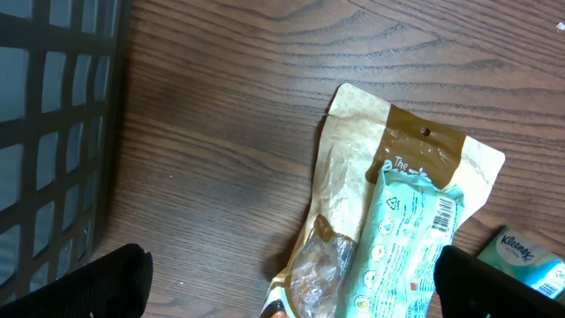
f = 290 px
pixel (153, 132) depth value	9 inches
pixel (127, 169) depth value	9 inches
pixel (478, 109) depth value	9 inches
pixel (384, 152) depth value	8 inches
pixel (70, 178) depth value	6 inches
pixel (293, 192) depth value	10 inches
